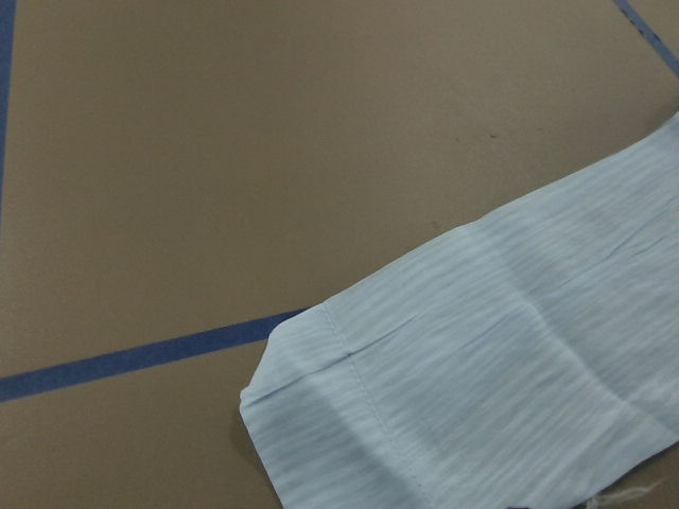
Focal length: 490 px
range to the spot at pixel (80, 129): 25.8 cm
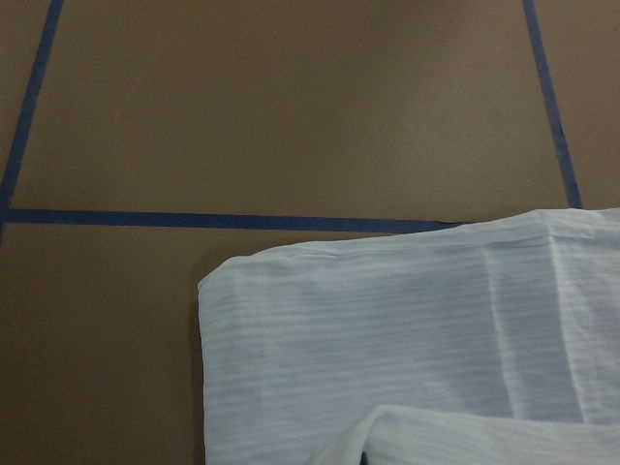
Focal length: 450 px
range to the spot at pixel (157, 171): 31.8 cm
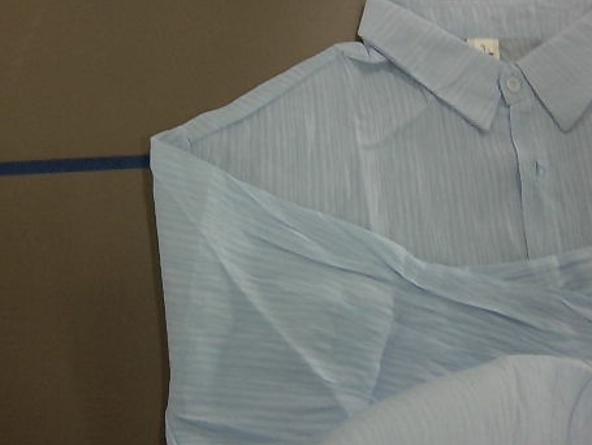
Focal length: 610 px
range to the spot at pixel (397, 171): 43.8 cm
